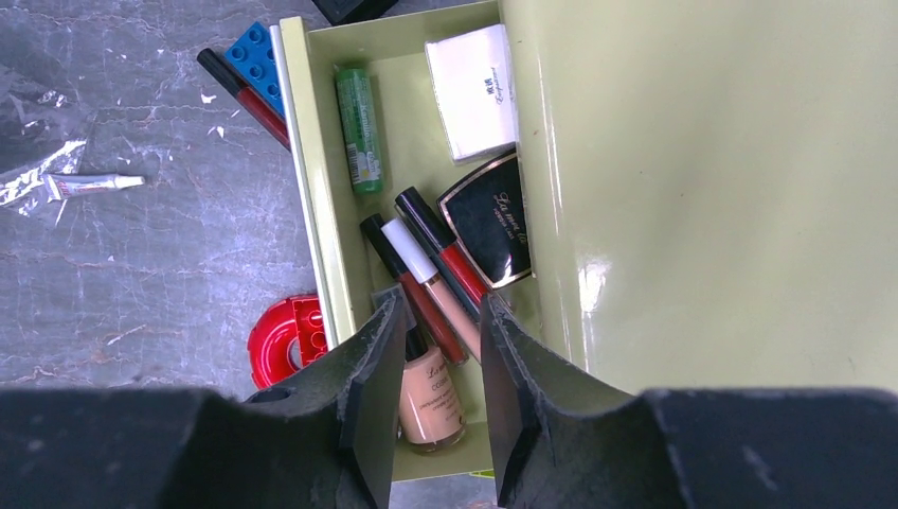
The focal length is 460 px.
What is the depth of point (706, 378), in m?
0.180
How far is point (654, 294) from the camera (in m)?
0.178
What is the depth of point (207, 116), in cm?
33.8
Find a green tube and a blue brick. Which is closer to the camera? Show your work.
Green tube: at (354, 84), depth ~ 25.2 cm
Blue brick: at (251, 57), depth ~ 29.9 cm
Compare the depths: 25.2 < 29.9
Closer: green tube
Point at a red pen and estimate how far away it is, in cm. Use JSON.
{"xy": [210, 60], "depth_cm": 32.6}
